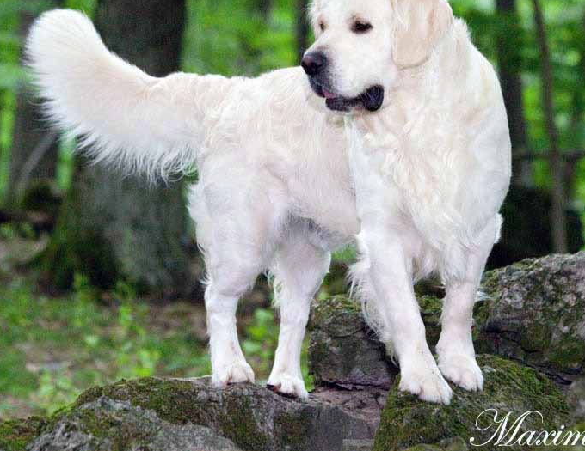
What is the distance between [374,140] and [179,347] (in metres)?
3.77

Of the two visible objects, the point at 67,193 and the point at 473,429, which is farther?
the point at 67,193

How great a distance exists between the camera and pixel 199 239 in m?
3.98

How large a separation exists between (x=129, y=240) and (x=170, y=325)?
967 millimetres

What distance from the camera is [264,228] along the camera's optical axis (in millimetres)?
3760

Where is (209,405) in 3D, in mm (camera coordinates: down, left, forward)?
(677, 312, 3222)

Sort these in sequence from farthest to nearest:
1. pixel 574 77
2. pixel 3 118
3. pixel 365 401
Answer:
1. pixel 3 118
2. pixel 574 77
3. pixel 365 401

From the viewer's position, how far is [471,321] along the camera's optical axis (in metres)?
3.40

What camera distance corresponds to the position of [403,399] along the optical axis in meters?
3.04

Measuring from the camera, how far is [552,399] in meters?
3.24

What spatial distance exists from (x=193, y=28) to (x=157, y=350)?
8.15 m

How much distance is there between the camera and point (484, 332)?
3.77 meters

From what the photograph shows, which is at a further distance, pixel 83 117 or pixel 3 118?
pixel 3 118

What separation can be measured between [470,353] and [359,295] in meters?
0.50

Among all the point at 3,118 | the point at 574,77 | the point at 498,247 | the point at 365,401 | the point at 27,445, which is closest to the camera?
the point at 27,445

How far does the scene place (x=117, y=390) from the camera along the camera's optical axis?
313 cm

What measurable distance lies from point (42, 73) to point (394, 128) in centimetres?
176

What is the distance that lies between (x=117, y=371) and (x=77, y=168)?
2313mm

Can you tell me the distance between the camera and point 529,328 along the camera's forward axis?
11.8ft

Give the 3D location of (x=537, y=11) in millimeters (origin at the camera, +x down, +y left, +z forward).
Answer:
(-1753, -1999, 7043)

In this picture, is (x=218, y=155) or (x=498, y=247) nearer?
(x=218, y=155)

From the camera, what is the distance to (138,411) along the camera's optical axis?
2951 millimetres

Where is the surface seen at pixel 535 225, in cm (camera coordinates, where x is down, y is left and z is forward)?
(0, -216, 774)
